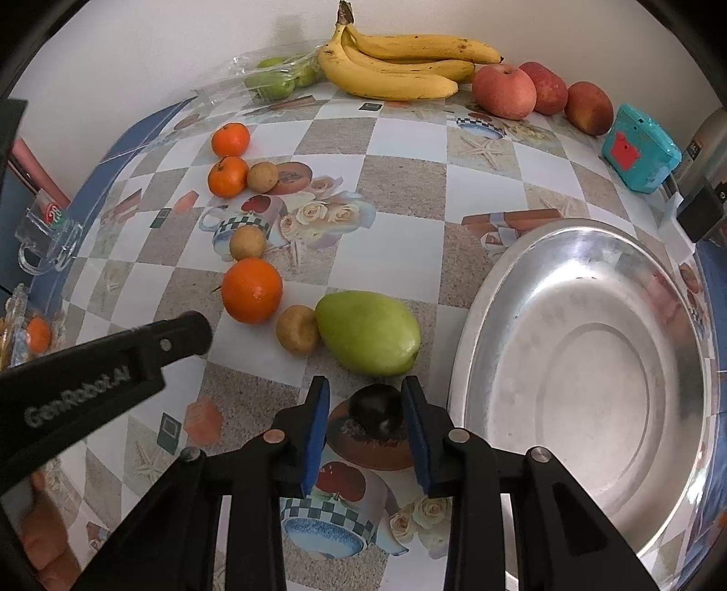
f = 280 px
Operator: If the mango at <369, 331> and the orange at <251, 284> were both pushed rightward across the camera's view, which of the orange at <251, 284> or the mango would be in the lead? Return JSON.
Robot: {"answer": "the mango"}
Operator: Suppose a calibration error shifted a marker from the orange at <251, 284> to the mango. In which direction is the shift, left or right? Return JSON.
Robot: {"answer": "right"}
